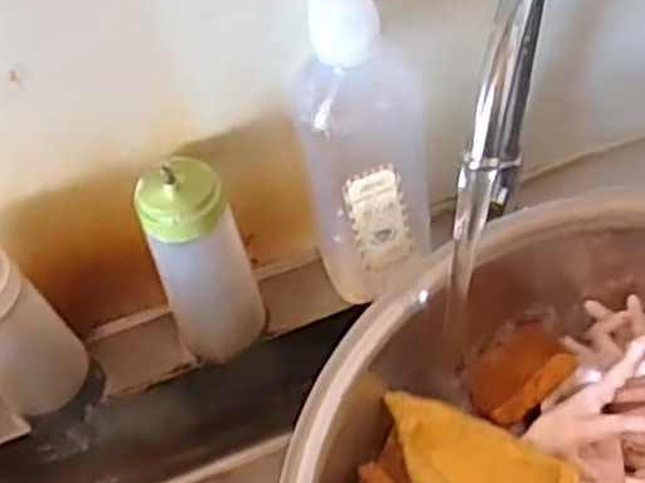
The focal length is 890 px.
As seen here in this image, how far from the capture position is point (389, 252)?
0.652 m

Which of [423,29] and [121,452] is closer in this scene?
[423,29]

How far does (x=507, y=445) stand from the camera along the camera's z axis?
1.780 ft

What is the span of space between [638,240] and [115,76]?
1.259 feet

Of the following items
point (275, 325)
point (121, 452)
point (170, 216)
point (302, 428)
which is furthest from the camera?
point (121, 452)

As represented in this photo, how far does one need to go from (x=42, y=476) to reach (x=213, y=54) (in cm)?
41.4

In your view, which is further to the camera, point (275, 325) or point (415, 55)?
point (275, 325)

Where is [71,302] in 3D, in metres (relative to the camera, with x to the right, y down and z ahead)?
(-0.187, 0.046, 0.684)

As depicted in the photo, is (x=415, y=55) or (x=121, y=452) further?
(x=121, y=452)

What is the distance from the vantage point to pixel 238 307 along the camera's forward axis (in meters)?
0.660

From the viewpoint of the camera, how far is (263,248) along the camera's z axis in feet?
2.315

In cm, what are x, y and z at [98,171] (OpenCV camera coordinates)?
(-14.3, -4.5, 58.6)

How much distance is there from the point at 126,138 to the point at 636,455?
382 millimetres

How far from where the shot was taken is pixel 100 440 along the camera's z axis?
30.87 inches

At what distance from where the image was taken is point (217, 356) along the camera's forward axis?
0.697 meters

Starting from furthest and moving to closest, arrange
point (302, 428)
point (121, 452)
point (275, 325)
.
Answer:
point (121, 452)
point (275, 325)
point (302, 428)

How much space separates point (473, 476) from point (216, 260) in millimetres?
220

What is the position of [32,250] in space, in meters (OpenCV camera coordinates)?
(-0.199, 0.006, 0.631)

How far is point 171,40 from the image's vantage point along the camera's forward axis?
530mm

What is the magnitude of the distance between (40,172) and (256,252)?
18.8 centimetres

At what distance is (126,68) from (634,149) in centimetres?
46.6

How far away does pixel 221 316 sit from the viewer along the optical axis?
25.65 inches

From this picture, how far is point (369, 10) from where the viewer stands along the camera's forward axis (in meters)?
0.512
